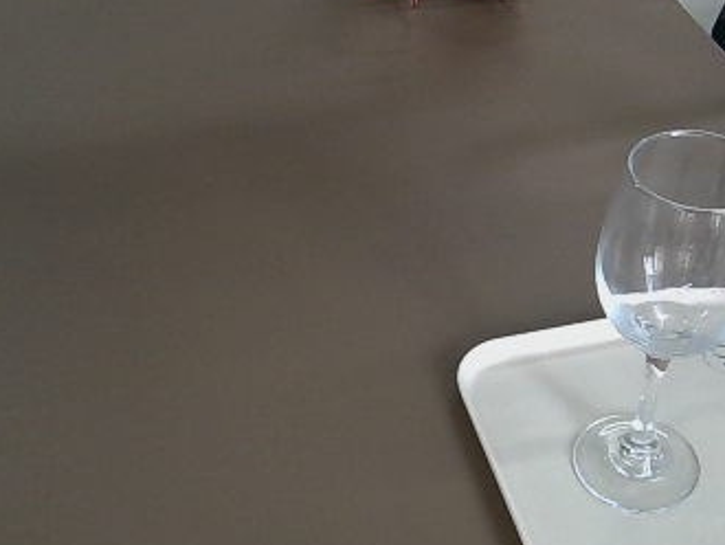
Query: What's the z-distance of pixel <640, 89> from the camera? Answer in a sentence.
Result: I'd say 0.876 metres.
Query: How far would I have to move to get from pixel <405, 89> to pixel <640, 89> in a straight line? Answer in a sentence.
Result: It's about 0.206 metres.
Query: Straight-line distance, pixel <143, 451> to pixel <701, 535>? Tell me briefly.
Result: Roughly 0.308 metres.
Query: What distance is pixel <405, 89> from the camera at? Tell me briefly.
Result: Roughly 0.889 metres.
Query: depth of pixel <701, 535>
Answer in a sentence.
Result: The camera is 0.517 metres from pixel <701, 535>.
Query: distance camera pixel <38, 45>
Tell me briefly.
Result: Looks like 0.963 metres.
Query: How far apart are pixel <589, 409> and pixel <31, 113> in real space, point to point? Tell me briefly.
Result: Close to 0.537 metres.
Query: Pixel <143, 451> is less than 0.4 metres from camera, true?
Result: no
